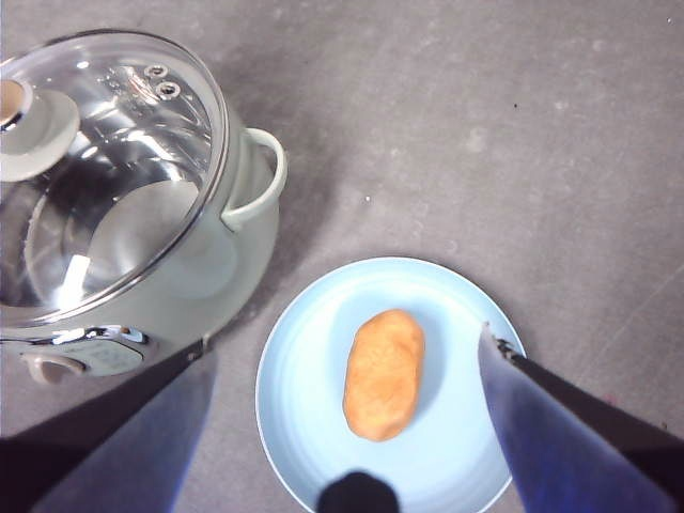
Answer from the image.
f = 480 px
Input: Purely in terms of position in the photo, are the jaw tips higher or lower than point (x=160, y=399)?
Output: Higher.
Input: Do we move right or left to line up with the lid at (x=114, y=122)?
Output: Left.
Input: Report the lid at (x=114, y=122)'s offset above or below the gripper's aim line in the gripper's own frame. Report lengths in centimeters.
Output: 3 cm up.
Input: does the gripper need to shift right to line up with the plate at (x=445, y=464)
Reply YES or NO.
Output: YES.
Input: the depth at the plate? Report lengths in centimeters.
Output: 6 cm.
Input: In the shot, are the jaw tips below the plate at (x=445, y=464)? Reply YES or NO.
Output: NO.
